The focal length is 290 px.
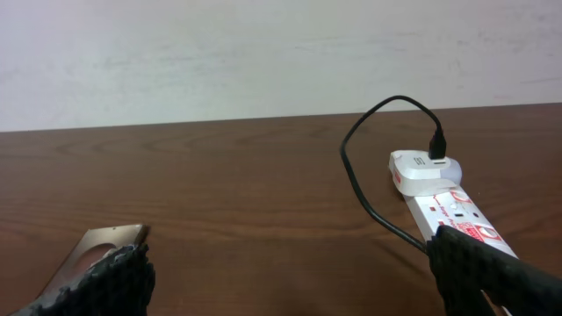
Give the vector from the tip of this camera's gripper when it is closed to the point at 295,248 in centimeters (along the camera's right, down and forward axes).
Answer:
(1.9, 6.4, 21.1)

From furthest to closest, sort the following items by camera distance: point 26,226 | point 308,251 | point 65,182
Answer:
1. point 65,182
2. point 26,226
3. point 308,251

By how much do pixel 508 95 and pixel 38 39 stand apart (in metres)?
0.958

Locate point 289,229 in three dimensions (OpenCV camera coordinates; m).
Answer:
(0.013, 0.084, 0.330)

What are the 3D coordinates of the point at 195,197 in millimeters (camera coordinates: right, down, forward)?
(-116, 57, 397)

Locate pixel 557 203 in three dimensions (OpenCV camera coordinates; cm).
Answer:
(32.7, 5.4, 33.2)

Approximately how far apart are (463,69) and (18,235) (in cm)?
76.3

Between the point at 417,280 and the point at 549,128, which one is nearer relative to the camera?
the point at 417,280

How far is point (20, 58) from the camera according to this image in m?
0.596

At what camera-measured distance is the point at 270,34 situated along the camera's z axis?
537mm

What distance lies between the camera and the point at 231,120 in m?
0.619

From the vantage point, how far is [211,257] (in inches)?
11.97

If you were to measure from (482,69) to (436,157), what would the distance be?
348 millimetres

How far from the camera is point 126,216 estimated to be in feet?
1.231

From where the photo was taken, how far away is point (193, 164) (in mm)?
475

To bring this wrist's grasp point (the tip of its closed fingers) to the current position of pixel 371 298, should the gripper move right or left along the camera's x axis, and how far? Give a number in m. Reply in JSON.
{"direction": "right", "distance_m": 0.082}

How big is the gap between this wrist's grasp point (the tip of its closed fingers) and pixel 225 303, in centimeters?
19.7

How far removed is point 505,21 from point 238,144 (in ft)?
1.720

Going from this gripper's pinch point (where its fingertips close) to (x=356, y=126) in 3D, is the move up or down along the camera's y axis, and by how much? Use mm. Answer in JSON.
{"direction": "up", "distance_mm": 92}

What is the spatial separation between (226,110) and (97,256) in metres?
0.386

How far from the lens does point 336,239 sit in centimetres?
31.3

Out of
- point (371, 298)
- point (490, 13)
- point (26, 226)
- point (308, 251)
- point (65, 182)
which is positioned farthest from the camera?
point (490, 13)

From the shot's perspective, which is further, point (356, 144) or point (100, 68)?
point (100, 68)

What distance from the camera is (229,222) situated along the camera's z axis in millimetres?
349

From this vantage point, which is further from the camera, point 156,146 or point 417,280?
point 156,146

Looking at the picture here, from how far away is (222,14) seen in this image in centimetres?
52.5
